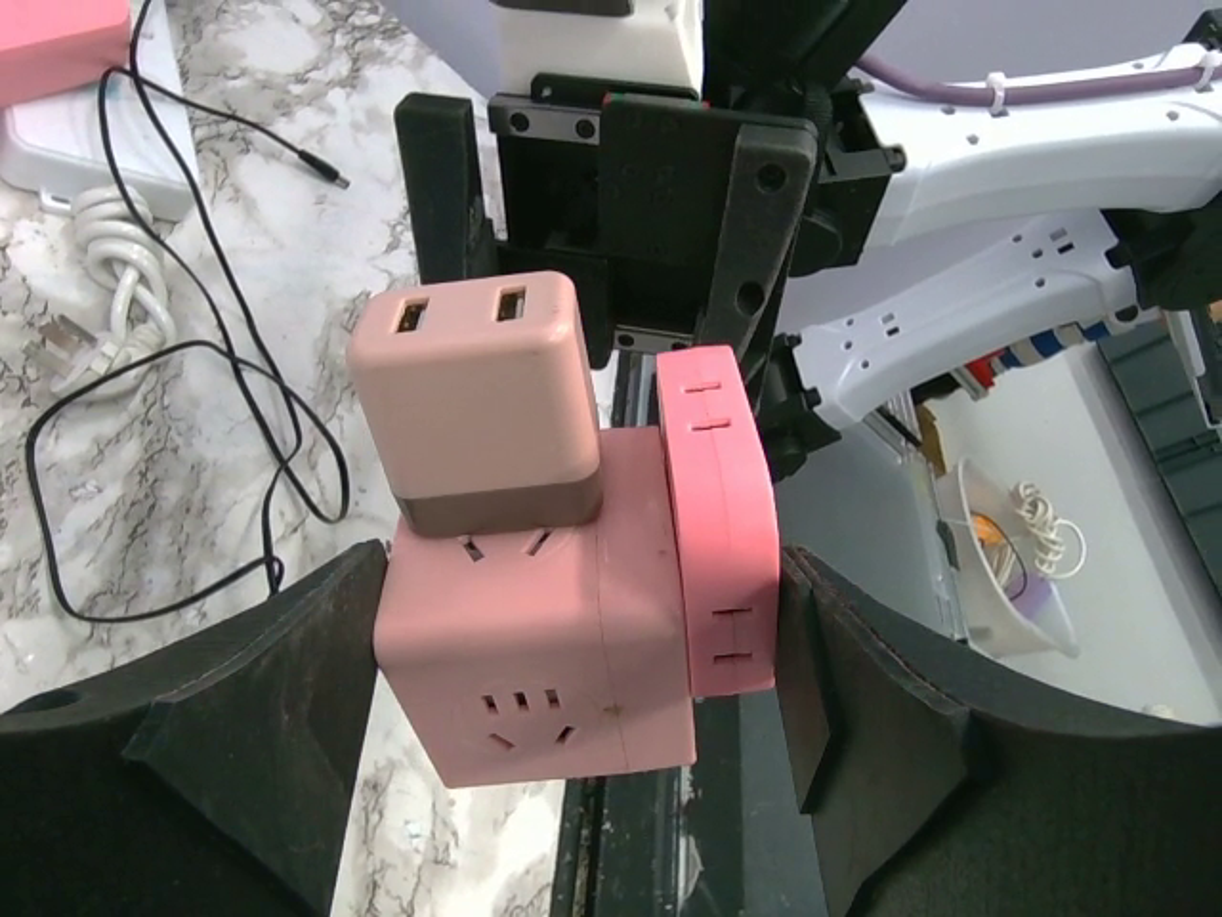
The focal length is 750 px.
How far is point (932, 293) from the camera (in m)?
0.47
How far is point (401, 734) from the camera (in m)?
0.36
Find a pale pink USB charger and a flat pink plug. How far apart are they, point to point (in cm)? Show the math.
Pale pink USB charger: at (478, 402), depth: about 12.0 cm
Flat pink plug: at (720, 516), depth: about 12.3 cm
Gap in the image plane: about 4.3 cm
Depth gap = 12.3 - 12.0 = 0.3 cm
Straight-line distance = sqrt(gap in the image plane^2 + depth gap^2) = sqrt(4.3^2 + 0.3^2) = 4.3 cm
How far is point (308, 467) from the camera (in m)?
0.39
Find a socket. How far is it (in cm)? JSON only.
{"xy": [554, 661], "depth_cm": 13.8}
